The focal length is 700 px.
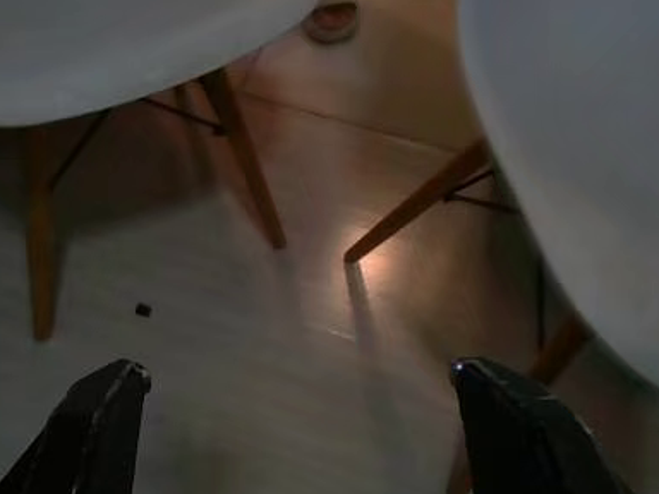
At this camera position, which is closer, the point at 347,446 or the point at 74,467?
the point at 74,467

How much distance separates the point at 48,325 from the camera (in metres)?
0.832

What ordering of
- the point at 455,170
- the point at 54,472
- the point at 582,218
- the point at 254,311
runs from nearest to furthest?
the point at 54,472
the point at 582,218
the point at 455,170
the point at 254,311

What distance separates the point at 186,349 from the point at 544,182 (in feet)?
1.674

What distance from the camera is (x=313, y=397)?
33.93 inches

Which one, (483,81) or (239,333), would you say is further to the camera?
(239,333)

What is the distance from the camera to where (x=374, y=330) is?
0.927 meters

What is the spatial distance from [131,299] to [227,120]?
0.273 m

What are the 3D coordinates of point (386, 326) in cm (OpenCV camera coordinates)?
(7.4, 10.6, 93.3)

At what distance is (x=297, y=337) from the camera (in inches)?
35.66

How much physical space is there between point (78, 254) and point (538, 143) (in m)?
0.630

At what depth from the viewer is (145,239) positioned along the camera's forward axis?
3.143ft

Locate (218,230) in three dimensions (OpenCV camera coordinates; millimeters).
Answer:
(-157, -23, 985)

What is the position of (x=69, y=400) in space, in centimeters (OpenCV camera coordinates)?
(-3.5, 2.1, 8.9)

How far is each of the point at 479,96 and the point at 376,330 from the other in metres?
0.443

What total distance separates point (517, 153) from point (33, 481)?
498 millimetres

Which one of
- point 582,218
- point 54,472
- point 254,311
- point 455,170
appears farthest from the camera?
point 254,311

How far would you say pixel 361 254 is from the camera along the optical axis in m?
0.959

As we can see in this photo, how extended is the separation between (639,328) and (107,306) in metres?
0.635

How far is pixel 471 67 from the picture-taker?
0.552 metres

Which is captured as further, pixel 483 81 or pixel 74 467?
pixel 483 81

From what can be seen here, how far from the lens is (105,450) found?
0.083 metres

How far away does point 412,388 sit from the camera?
0.888 metres
